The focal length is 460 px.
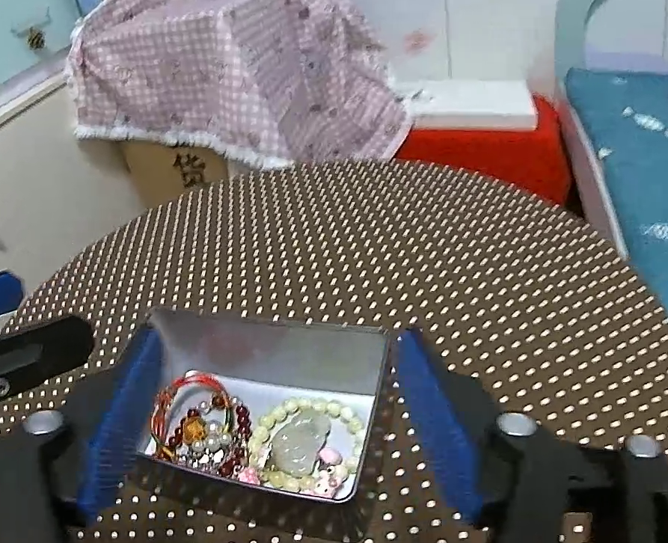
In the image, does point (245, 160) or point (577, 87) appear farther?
point (577, 87)

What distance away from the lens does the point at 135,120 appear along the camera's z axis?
1.035 metres

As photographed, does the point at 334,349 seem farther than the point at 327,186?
No

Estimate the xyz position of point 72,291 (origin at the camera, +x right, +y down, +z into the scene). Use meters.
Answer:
(-0.251, 0.025, 0.396)

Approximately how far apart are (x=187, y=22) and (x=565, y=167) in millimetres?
1098

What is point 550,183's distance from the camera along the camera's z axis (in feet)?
4.123

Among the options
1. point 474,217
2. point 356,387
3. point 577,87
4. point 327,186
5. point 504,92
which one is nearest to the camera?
point 356,387

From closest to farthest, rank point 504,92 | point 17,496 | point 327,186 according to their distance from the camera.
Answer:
point 17,496 → point 327,186 → point 504,92

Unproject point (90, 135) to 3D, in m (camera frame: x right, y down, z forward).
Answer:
(-0.607, -0.331, 1.002)

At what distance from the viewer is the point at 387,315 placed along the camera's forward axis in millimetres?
330

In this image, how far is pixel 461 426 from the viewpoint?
8.2 centimetres

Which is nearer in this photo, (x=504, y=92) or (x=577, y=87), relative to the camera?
(x=577, y=87)

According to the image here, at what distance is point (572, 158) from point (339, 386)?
1211 millimetres

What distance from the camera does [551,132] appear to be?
1.212m

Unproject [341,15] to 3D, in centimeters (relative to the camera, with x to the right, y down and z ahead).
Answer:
(3.6, -70.9, 114.9)

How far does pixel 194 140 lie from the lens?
102.7cm

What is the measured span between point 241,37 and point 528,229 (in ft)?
2.503

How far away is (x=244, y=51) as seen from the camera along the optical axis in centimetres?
88.1

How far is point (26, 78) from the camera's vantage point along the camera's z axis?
89.8cm

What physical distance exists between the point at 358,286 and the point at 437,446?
0.876ft

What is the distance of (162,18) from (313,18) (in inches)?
16.24

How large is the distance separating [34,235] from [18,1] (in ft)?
1.998

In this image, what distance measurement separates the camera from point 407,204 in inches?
16.71
